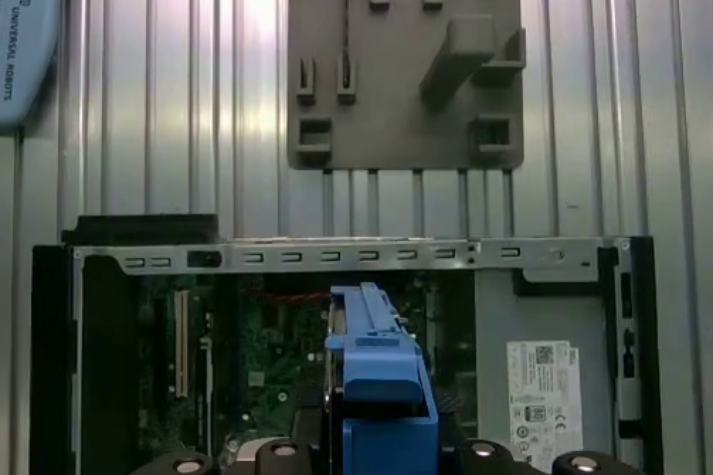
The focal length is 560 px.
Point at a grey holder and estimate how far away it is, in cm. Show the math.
Position in the image: (407, 61)
Endpoints: (289, 44), (525, 44)
Size in pixels = 525 - 289 = 236 px
Real size ~ 20.2 cm
Distance = focal length * real size / size in pixels = 560 * 20.2 / 236 = 47.9 cm
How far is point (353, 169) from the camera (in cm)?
49.7
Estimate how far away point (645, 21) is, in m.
0.508
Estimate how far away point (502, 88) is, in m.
0.497
